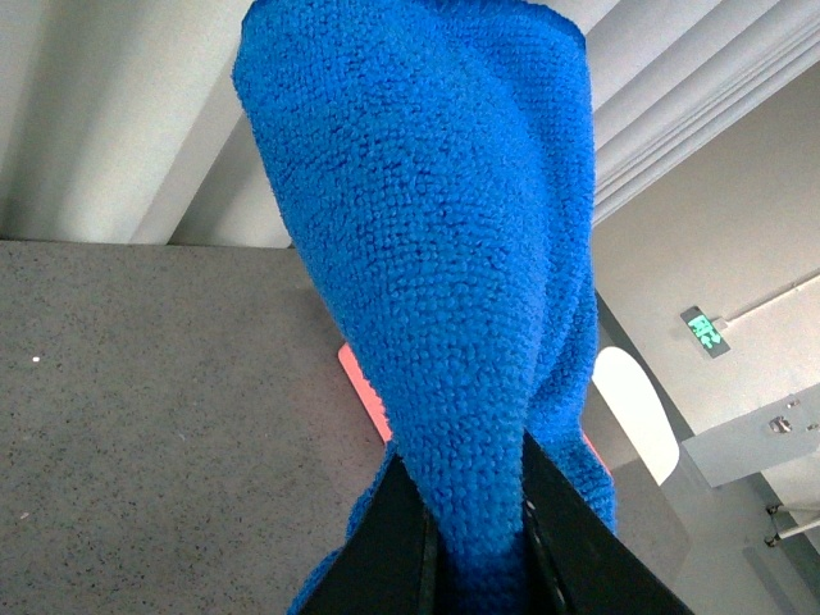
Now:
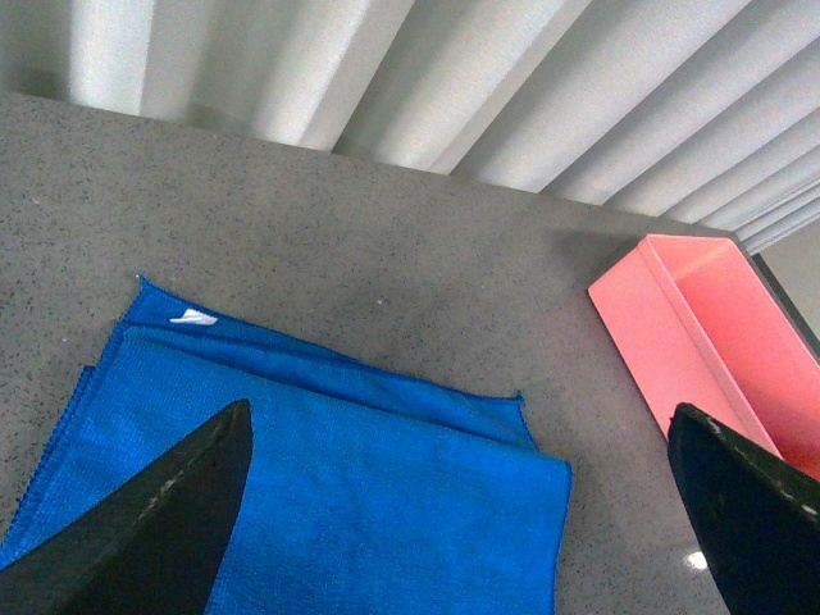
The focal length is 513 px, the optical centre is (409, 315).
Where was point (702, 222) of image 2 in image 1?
hidden
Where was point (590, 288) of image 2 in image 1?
[338, 352]
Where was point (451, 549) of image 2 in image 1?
out of view
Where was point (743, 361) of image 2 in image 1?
hidden
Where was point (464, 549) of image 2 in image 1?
out of view
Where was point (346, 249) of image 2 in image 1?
out of view
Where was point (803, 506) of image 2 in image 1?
on the gripper
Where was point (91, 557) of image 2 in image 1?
on the gripper
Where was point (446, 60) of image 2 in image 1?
[103, 129]
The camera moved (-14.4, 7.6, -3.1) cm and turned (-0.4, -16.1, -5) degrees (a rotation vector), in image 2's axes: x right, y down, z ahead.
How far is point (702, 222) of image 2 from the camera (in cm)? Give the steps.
Same point in image 1: hidden, so can't triangulate
Depth ≈ 100.3 cm
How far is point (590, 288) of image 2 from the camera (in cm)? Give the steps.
Same point in image 1: (338, 352)
Lens distortion: small
With the camera's turn undone = (338, 352) rotated by (0.4, 16.1, 5) degrees = (480, 348)
Shift in x = 480 − 590 = -110 px
Pixels from centre = 480 − 409 = 71 px
Depth = (focal length × move right − pixels from centre × move ahead) ÷ shift = (513 × (-14.4) − 71 × (-3.1)) ÷ (-110) = (-7387.2 − (-220.1)) ÷ (-110) = -7167.1 ÷ (-110) = 65.2 cm
